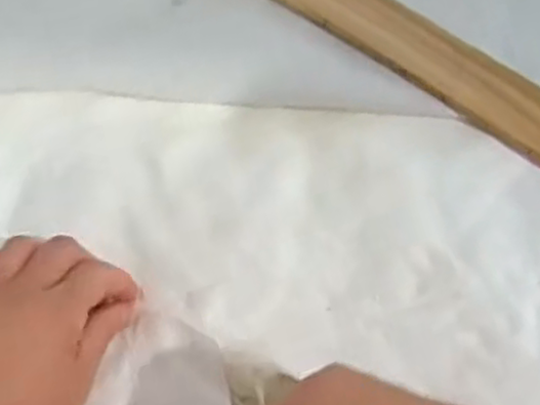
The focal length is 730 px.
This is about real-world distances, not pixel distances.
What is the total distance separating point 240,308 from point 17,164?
0.173m

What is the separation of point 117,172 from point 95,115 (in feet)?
0.149

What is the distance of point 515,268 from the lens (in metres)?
0.452

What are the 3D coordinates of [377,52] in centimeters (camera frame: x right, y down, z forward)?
(7.5, -10.4, 50.0)

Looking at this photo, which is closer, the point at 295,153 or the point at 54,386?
the point at 54,386

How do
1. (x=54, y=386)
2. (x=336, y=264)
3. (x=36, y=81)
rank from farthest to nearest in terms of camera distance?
(x=36, y=81)
(x=336, y=264)
(x=54, y=386)

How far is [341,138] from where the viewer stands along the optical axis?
1.592ft

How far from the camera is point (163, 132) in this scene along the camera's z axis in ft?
1.586

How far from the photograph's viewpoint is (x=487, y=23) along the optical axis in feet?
1.699

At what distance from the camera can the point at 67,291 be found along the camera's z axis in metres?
0.392

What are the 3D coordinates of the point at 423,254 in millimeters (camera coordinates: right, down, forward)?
(96, 32, 456)

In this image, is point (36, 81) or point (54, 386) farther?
point (36, 81)

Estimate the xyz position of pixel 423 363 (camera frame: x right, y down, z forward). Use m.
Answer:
(0.090, 0.094, 0.433)

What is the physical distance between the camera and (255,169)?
475mm

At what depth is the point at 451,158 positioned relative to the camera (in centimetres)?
47.5

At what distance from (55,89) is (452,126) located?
270 millimetres

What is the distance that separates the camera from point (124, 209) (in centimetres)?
46.7

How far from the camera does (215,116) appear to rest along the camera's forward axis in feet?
1.593

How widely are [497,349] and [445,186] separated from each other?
105 millimetres

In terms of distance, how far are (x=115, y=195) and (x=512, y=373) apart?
26.6 cm

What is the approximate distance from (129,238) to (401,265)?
17.0cm

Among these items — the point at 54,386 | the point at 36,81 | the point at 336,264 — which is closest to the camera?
the point at 54,386
